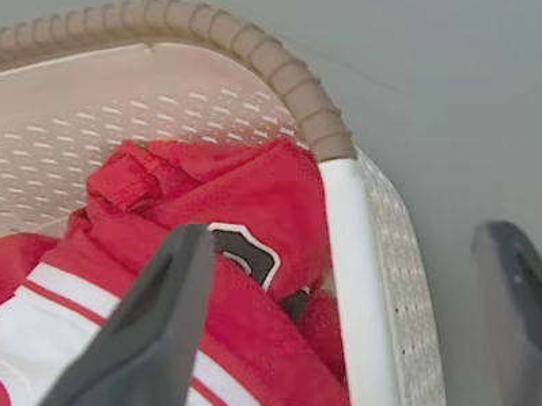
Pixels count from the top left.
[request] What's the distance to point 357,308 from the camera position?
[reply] 149 mm from the camera.
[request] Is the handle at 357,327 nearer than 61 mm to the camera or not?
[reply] No
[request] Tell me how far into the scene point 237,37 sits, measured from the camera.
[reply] Roughly 182 mm from the viewpoint.
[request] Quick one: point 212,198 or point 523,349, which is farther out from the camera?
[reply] Point 212,198.
